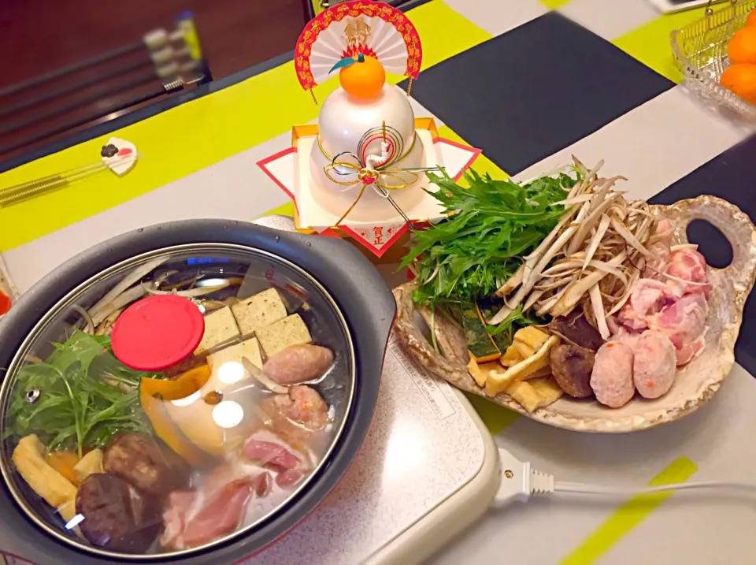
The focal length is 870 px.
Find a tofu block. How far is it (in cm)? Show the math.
Position in the image: (258, 311)
Edge pixels: (236, 322), (282, 300)
Apparent size = √((282 − 236)² + (322 − 300)²) = 51 px
Real size ≈ 4.2 cm
Distance = focal length × real size / apparent size = 870 × 4.2 / 51 = 71.6 cm
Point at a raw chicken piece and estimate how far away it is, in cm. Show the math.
Position in the image: (205, 514)
Edge pixels: (161, 537), (252, 488)
Apparent size = √((252 − 161)² + (537 − 488)²) = 103 px
Real size ≈ 7.6 cm
Distance = focal length × real size / apparent size = 870 × 7.6 / 103 = 64.2 cm
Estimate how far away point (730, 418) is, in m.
0.79
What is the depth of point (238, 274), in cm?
73.5
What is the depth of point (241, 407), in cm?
66.9
